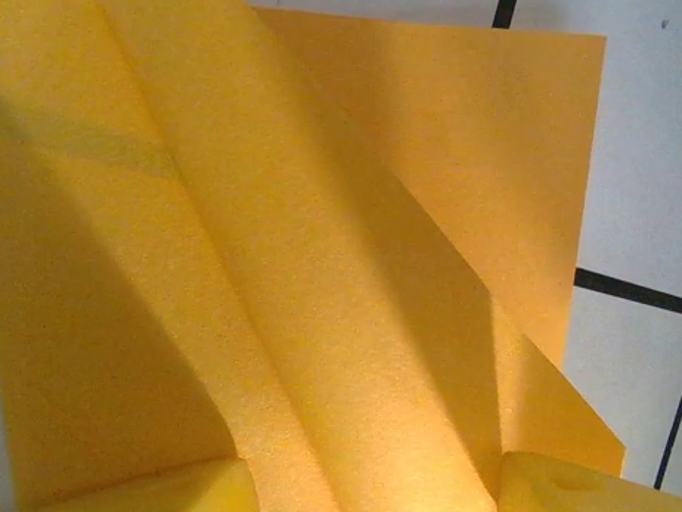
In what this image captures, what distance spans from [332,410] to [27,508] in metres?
0.043

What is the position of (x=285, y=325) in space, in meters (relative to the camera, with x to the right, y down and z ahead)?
(-0.008, 0.010, 0.084)

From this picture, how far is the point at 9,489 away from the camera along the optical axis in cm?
7.5

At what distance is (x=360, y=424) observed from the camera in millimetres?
90

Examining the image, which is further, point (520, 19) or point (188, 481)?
point (520, 19)

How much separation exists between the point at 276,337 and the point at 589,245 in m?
0.075

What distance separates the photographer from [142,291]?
3.08 inches

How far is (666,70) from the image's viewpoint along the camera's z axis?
4.95 inches

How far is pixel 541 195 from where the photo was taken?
108mm

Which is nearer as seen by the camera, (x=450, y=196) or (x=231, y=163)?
(x=231, y=163)

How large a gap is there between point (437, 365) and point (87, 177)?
0.183 ft

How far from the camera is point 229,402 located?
0.087 meters

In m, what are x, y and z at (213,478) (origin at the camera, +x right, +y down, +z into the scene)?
(-0.018, 0.031, 0.080)

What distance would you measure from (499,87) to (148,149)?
5.9 centimetres

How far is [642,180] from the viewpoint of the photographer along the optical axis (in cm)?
12.9

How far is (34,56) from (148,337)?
0.037 meters

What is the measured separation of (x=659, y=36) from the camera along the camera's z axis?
123mm

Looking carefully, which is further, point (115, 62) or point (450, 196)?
point (450, 196)

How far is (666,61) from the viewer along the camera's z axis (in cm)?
12.5

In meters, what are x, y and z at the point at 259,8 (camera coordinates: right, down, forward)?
(-0.011, -0.033, 0.079)

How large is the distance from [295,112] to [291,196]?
0.035 ft
